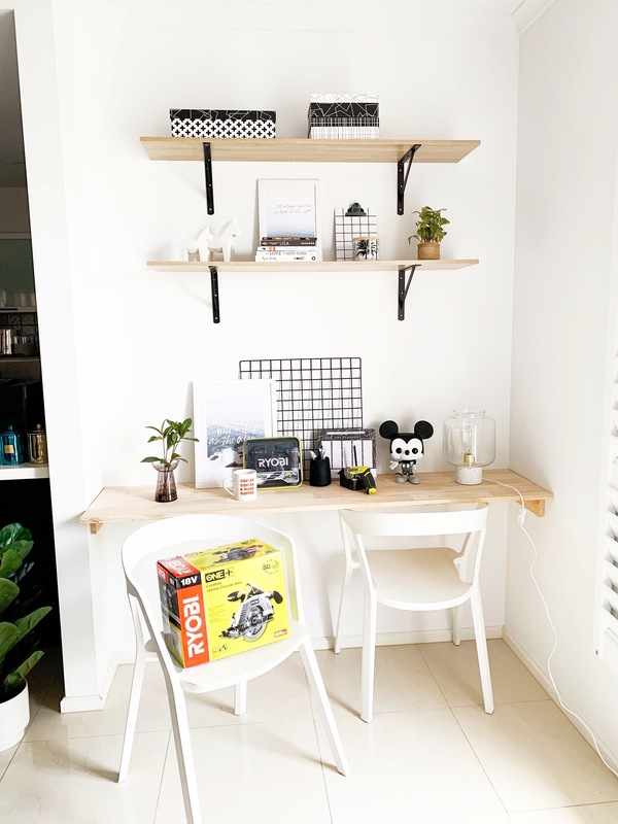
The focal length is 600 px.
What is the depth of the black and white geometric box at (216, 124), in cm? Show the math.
Endpoints: (170, 123), (275, 125)
Physical size ~ 37.3 cm
Apparent size = sqrt((275 - 170)**2 + (125 - 123)**2) = 105 px
Depth = focal length * physical size / apparent size = 600 * 37.3 / 105 = 213.1 cm
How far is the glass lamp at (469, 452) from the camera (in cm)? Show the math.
Endpoints: (468, 409), (468, 485)
Physical size ~ 30.8 cm
Apparent size = 485 - 409 = 76 px
Depth = focal length * physical size / apparent size = 600 * 30.8 / 76 = 243.2 cm
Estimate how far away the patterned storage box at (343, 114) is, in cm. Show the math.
Endpoints: (307, 117), (379, 117)
Physical size ~ 26.0 cm
Apparent size = 379 - 307 = 72 px
Depth = focal length * physical size / apparent size = 600 * 26.0 / 72 = 216.7 cm
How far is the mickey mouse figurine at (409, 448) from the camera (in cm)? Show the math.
Endpoints: (417, 422), (416, 484)
Physical size ~ 25.0 cm
Apparent size = sqrt((417 - 416)**2 + (484 - 422)**2) = 62 px
Depth = focal length * physical size / apparent size = 600 * 25.0 / 62 = 241.9 cm
